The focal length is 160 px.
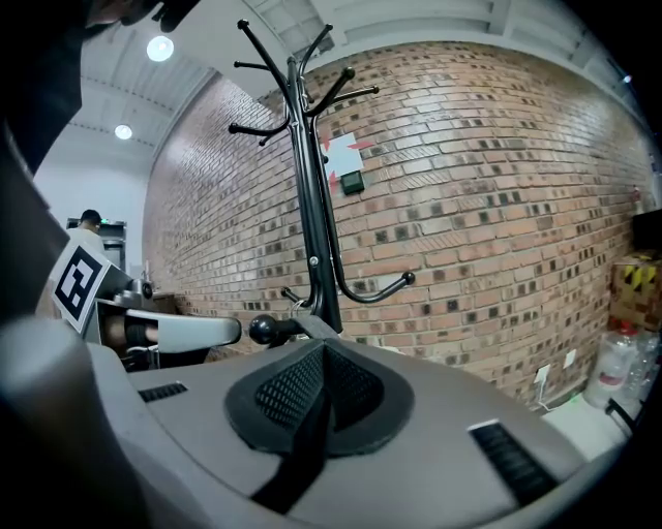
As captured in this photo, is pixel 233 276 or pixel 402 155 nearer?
pixel 402 155

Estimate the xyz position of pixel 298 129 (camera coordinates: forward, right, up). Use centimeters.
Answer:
(21.6, -5.5, 22.8)

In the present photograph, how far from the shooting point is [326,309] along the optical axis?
0.219 meters

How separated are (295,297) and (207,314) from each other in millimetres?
1232

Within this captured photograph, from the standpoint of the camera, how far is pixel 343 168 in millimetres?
616

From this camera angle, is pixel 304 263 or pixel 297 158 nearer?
pixel 297 158

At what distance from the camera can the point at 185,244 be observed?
3.776 ft

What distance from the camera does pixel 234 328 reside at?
0.118m

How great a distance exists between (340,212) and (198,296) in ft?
4.429

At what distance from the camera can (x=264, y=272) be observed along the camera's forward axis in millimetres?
790

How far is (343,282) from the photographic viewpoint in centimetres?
23.5

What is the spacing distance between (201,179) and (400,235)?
1617 millimetres

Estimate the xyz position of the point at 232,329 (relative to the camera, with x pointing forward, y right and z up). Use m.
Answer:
(0.117, -0.085, -0.057)

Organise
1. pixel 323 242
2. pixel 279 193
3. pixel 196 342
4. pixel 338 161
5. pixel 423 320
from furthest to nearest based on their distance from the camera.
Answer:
pixel 279 193 > pixel 338 161 > pixel 423 320 > pixel 323 242 > pixel 196 342

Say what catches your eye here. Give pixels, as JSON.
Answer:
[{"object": "ball-ended low hook", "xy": [262, 329]}, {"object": "black backpack strap", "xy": [300, 449]}]

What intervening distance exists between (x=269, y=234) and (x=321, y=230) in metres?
0.630

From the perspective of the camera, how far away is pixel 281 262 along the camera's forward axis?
747 mm

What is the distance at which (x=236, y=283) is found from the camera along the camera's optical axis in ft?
2.884
